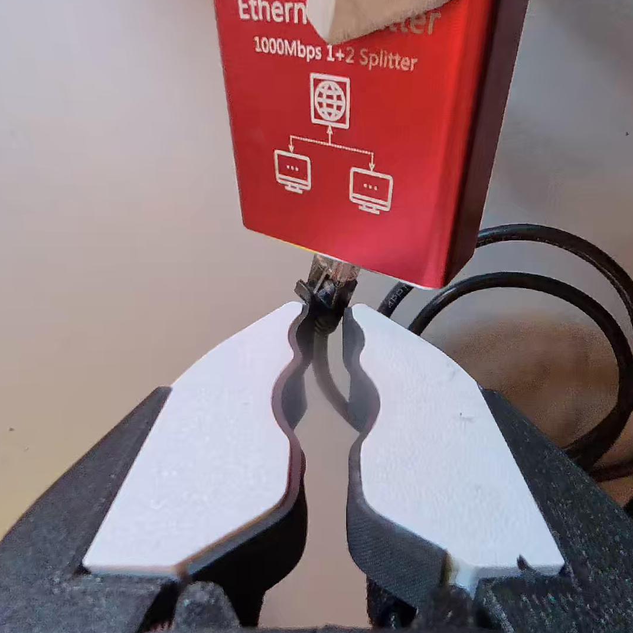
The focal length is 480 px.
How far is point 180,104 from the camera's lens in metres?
0.20

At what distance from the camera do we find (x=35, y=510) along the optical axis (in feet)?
0.23

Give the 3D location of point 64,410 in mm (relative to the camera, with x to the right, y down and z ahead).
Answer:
(-125, 48, 238)

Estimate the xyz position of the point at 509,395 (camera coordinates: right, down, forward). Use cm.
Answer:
(9.1, 3.8, 21.9)

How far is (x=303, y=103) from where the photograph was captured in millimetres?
96

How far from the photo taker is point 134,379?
0.23 m

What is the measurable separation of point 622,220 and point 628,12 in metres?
0.08

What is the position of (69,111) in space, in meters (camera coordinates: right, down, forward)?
(-0.102, -0.084, 0.206)

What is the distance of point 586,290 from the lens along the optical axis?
206 mm

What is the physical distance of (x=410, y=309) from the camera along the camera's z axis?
0.702ft

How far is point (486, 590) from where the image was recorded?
0.193 feet

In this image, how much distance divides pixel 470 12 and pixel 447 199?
0.094 ft

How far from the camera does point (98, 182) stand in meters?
0.21

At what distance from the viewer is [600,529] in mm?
66
